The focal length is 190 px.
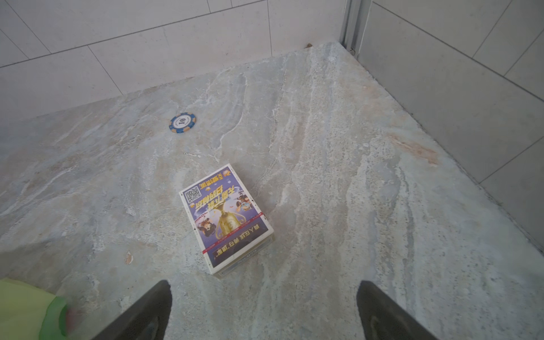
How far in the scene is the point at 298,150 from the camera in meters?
0.23

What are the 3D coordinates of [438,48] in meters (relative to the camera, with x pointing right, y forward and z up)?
(0.219, 0.238, 0.152)

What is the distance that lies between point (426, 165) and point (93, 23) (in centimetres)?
49.1

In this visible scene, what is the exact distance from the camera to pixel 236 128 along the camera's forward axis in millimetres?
268

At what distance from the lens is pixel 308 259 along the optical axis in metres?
0.16

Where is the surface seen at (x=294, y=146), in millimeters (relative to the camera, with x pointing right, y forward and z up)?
(38, 237, 38)

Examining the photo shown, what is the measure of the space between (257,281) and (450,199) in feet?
0.63

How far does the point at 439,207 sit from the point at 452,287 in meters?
0.06

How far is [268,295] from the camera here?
0.506 feet

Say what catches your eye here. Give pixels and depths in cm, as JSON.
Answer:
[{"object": "poker chip", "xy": [182, 122], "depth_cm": 29.0}, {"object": "card box", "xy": [227, 218], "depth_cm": 17.3}]

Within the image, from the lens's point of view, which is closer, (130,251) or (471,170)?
(130,251)

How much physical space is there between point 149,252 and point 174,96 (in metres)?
0.26

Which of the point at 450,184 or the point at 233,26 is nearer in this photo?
the point at 450,184

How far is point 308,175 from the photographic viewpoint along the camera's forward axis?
21.0 centimetres

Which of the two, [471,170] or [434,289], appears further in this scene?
[471,170]

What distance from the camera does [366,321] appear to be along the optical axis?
0.281 feet

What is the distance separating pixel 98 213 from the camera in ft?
0.72

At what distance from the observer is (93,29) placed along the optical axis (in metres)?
0.30
